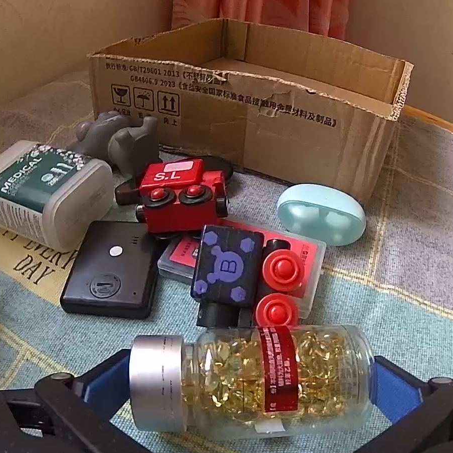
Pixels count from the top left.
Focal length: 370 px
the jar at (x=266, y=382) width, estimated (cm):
3.9
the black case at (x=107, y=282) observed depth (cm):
19.1
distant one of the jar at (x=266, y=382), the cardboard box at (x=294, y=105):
cardboard box
